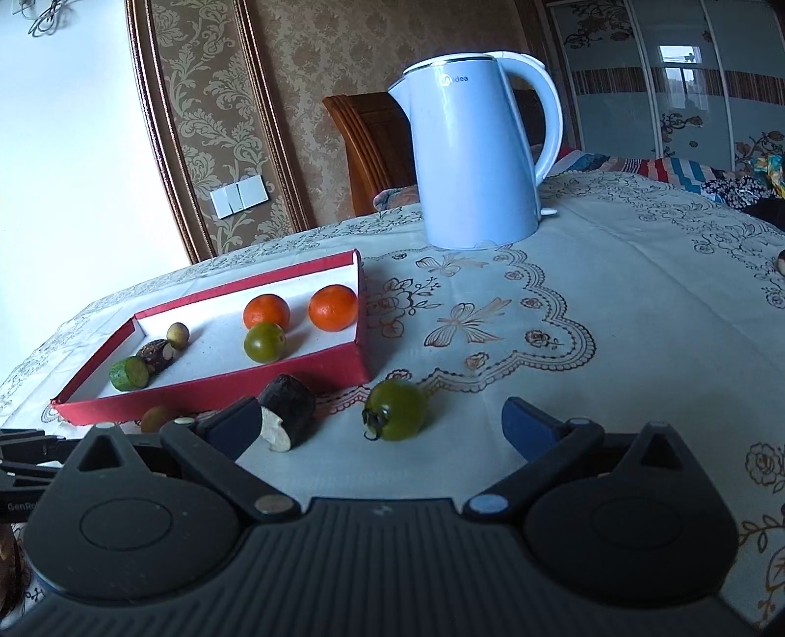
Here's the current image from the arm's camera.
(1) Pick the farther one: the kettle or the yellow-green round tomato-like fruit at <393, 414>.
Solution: the kettle
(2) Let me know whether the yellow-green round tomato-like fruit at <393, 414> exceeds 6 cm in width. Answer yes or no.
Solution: no
